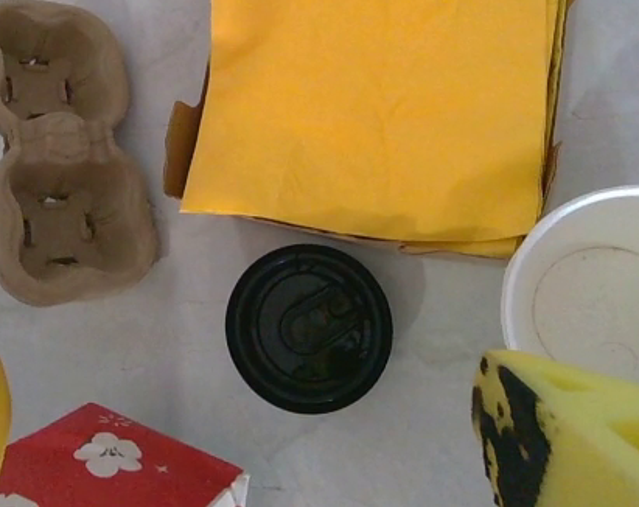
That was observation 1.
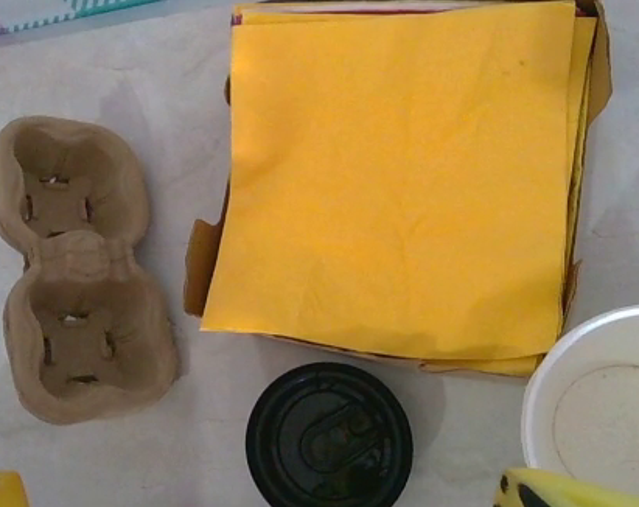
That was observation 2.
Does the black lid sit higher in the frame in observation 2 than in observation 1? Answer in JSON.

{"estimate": "no"}

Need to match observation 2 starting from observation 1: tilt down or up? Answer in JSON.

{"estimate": "up"}

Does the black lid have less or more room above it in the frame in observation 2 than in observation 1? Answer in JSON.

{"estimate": "more"}

